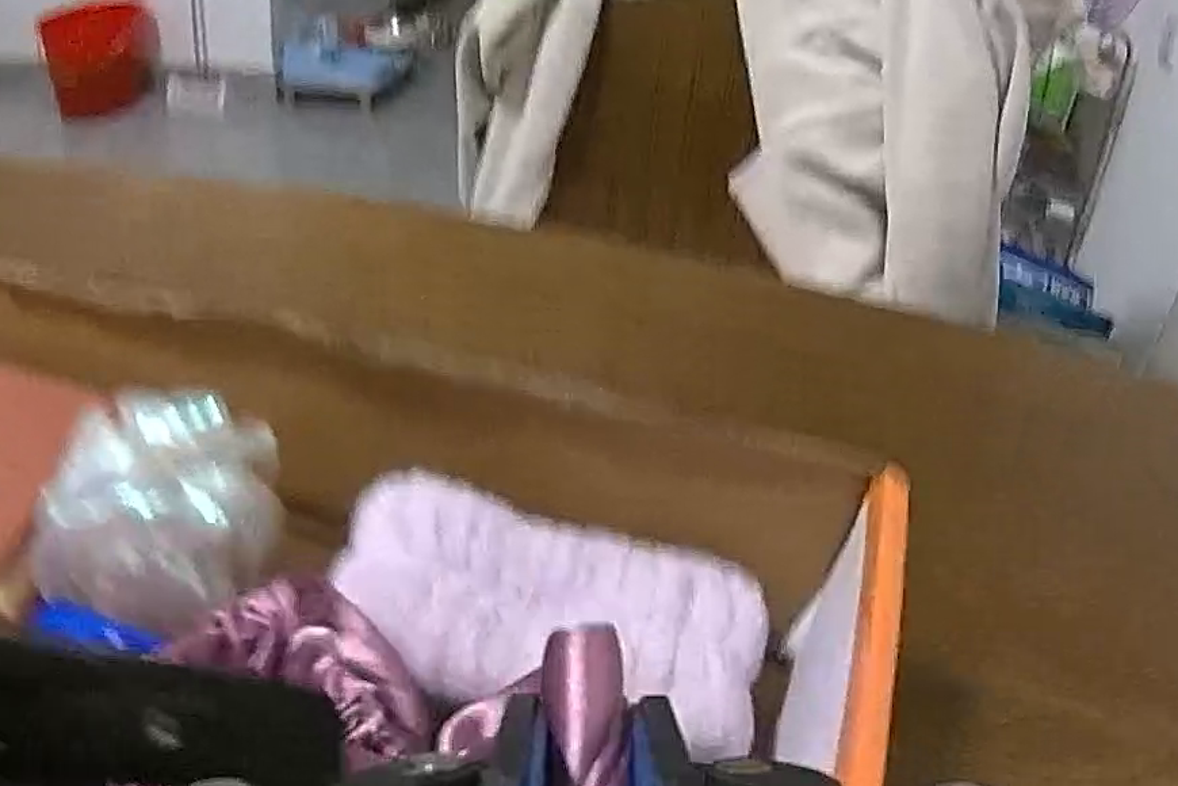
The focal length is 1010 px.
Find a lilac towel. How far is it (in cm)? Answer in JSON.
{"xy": [466, 583], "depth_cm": 21.6}
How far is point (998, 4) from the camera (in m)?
0.71
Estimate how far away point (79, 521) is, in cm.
21.0
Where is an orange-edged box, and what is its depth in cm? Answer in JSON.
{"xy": [813, 516], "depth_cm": 22.6}
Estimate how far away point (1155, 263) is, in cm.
125.6
